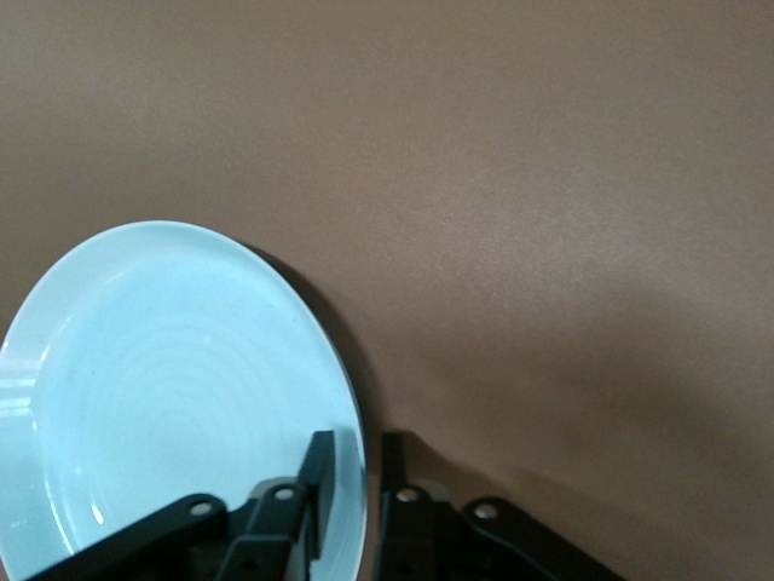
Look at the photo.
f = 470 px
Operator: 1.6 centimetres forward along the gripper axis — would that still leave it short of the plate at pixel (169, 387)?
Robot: yes
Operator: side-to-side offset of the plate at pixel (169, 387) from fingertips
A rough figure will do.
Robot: 8 centimetres left
